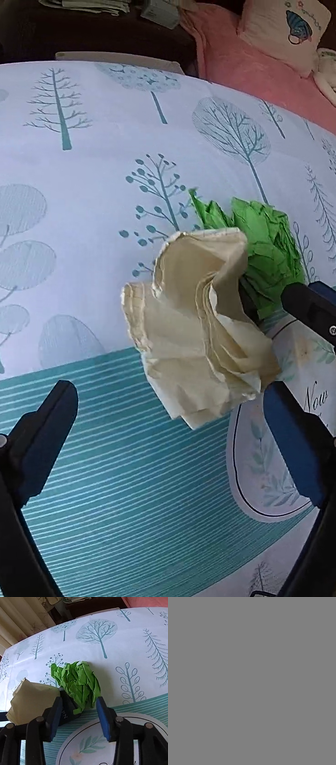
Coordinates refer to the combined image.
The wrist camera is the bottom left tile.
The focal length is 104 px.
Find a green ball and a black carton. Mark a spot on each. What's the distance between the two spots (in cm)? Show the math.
Green ball: at (78, 684), depth ≈ 14.4 cm
Black carton: at (68, 708), depth ≈ 14.2 cm
Gap across the image ≈ 3.8 cm
Depth gap = 14.4 - 14.2 = 0.2 cm
Distance = √(gap across the image² + depth gap²) = √(3.8² + 0.2²) = 3.8 cm
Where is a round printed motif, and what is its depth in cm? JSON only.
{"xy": [112, 750], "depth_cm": 11.4}
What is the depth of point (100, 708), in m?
0.099
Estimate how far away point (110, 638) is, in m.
0.203
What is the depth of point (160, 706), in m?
0.118
